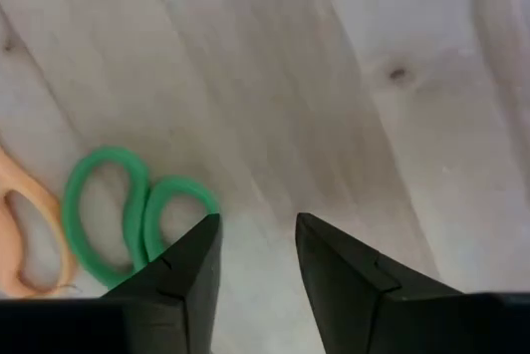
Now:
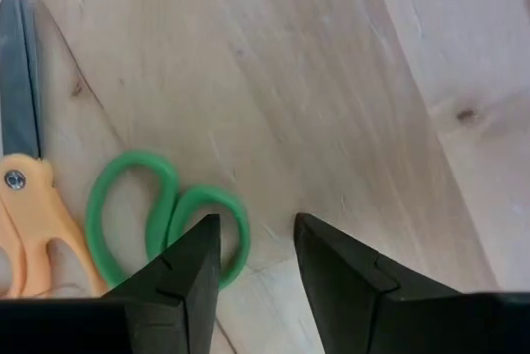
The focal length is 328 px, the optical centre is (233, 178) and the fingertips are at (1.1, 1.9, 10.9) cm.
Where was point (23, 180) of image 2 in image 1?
out of view
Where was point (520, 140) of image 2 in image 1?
[449, 99]
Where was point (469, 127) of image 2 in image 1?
[401, 87]
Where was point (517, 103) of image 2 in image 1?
[448, 62]
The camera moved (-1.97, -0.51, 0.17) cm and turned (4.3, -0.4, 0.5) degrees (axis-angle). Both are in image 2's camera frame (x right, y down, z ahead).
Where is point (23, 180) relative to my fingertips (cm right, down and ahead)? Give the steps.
Match in image 1: out of view, so can't triangulate
Estimated depth ≈ 10.9 cm
Right of the camera = (x - centre x) × depth / focal length = (23 - 233) × 10.9 / 328 = -7.0 cm
Down from the camera = (y - centre y) × depth / focal length = (180 - 178) × 10.9 / 328 = 0.1 cm
From the fingertips = (right, down, depth) - fingertips = (-7.0, 0.1, 10.9) - (1.1, 1.9, 10.9) = (-8.1, -1.8, 0.0) cm
If I closed now, would that point be between the fingertips? no
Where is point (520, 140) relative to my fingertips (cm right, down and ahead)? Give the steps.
Match in image 1: (449, 99)
Lens distortion: small
With the camera's turn undone = (449, 99) rotated by (-4.3, 0.4, -0.5) degrees = (448, 122)
Parallax in x = 448 - 520 = -72 px
Pixels from centre = 448 - 233 = 215 px
Depth = (focal length × move right - pixels from centre × move ahead) / parallax = (328 × (-1.97) - 215 × 0.17) / (-72) = (-646.16 - 36.55) / (-72) = -682.71 / (-72) = 9.5 cm
Right of the camera = (x - centre x) × depth / focal length = (520 - 233) × 9.5 / 328 = 8.3 cm
Down from the camera = (y - centre y) × depth / focal length = (140 - 178) × 9.5 / 328 = -1.1 cm
From the fingertips = (right, down, depth) - fingertips = (8.3, -1.1, 9.5) - (1.1, 1.9, 10.9) = (7.2, -3.0, -1.4) cm
If I closed now, would that point be between the fingertips? no
